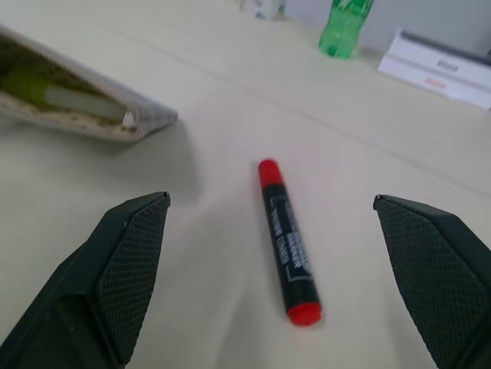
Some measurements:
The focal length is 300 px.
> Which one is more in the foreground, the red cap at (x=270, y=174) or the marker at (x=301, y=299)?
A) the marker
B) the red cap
A) the marker
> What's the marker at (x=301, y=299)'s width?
0.6 inches
